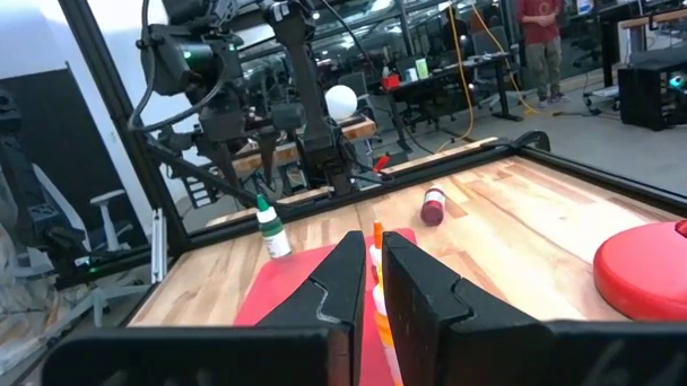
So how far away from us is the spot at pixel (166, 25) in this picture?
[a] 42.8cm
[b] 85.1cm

[a]

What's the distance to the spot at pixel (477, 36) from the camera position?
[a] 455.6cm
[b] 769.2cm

[a]

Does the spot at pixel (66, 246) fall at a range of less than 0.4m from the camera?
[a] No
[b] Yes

[a]

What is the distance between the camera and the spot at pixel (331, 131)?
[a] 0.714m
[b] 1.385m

[a]

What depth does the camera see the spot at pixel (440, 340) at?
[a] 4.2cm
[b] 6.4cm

[b]

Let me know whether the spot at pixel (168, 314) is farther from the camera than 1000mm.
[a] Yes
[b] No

[b]

